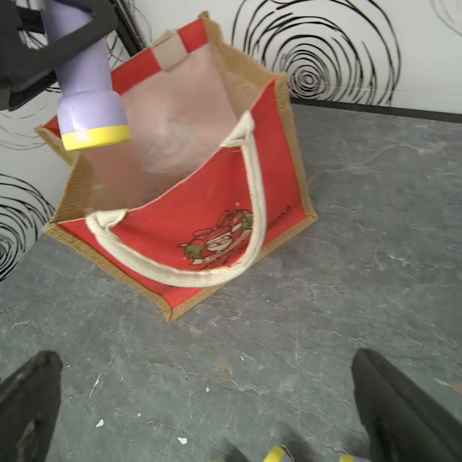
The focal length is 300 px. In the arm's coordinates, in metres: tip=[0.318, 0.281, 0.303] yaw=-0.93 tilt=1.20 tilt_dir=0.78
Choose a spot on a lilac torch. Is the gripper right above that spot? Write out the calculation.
Lilac torch: at (91, 107)
Spot straight below the gripper: (306, 441)
Offset right in the image ≈ -0.080 m
Offset up in the image ≈ 0.148 m
Image right, in the arm's axes = (cos(yaw), sin(yaw)) = (cos(-0.93), sin(-0.93)) = (0.598, -0.802)
Image up, in the arm's axes = (-sin(yaw), cos(yaw)) = (0.802, 0.598)
Move = offset right · image right + offset up · image up = -0.080 · (0.598, -0.802) + 0.148 · (0.802, 0.598) = (0.071, 0.153) m
Target = tip + move = (0.318, 0.281) + (0.071, 0.153) = (0.389, 0.434) m
Length of the move = √(0.071² + 0.153²) = 0.169 m
Lined up (within 0.02 m)? 0.169 ≥ 0.02, so no
